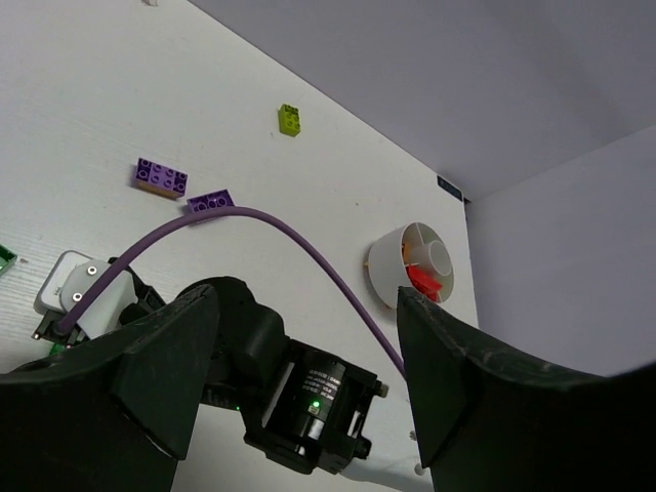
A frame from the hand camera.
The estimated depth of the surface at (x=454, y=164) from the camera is 98.2 centimetres.
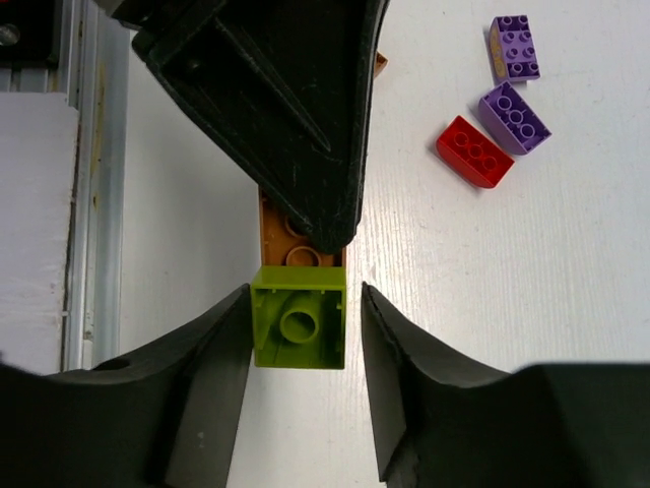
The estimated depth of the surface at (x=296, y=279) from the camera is 14.2 centimetres.
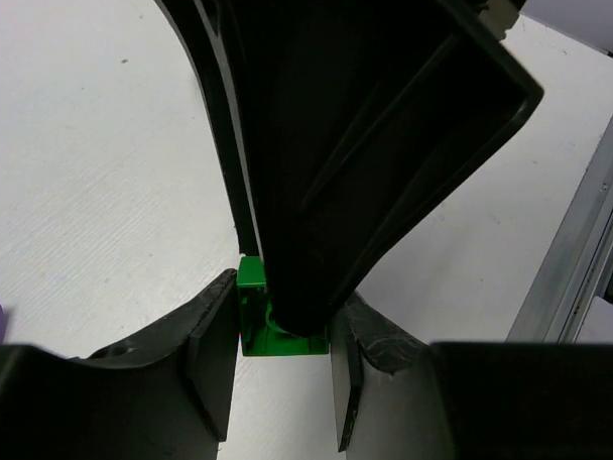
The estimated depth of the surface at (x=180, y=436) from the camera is 7.4 centimetres.
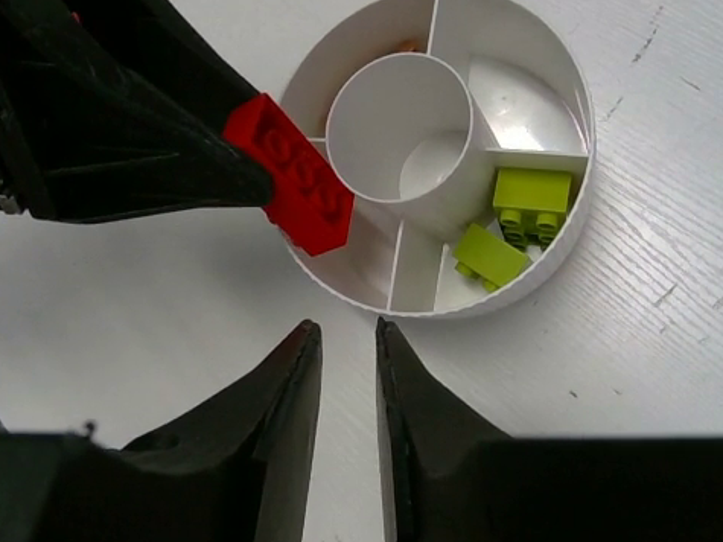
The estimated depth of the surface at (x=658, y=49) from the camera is 31.3 centimetres.
